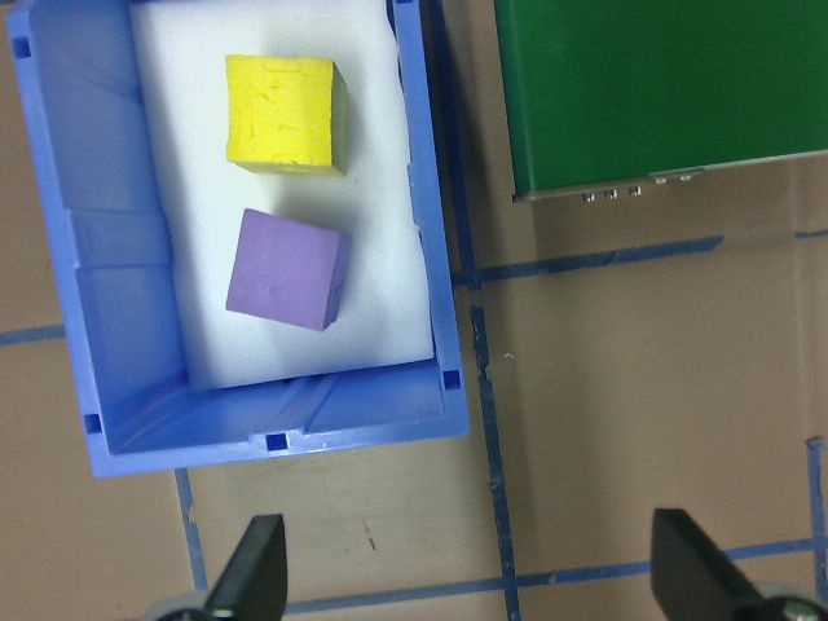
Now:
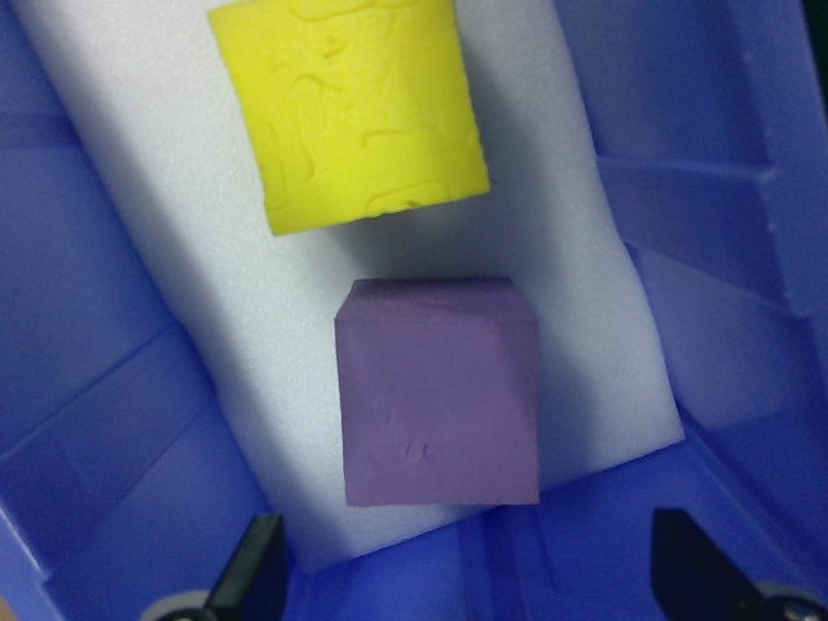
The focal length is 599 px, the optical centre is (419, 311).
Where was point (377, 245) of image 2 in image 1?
[285, 198]
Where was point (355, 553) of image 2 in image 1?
[224, 383]
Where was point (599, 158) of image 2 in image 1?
[411, 181]
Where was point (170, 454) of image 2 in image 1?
[139, 269]
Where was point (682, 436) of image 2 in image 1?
[432, 356]
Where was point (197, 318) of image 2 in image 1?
[174, 214]
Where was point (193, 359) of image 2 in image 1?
[165, 235]
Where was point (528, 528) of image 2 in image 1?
[330, 383]
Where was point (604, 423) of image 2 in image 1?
[389, 333]
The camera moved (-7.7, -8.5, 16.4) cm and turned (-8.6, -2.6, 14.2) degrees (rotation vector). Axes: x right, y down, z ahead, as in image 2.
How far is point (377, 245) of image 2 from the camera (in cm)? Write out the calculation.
Same point in image 1: (285, 198)
Lens distortion: small
Corrected for the turn = (285, 198) rotated by (8.6, 2.6, -14.2) degrees = (273, 139)
Parallax in y = 139 - 245 = -106 px
Pixels from centre = 139 - 311 = -172 px
Depth = (focal length * move down - pixels from centre * move ahead) / parallax = (599 * (-8.5) - (-172) * 16.4) / (-106) = (-5091.5 - (-2820.8)) / (-106) = -2270.7 / (-106) = 21.4 cm
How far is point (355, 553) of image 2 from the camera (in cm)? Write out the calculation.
Same point in image 1: (224, 383)
Lens distortion: small
Corrected for the turn = (224, 383) rotated by (8.6, 2.6, -14.2) degrees = (268, 334)
Parallax in y = 334 - 553 = -219 px
Pixels from centre = 334 - 311 = 23 px
Depth = (focal length * move down - pixels from centre * move ahead) / parallax = (599 * (-8.5) - 23 * 16.4) / (-219) = (-5091.5 - 377.2) / (-219) = -5468.7 / (-219) = 25.0 cm
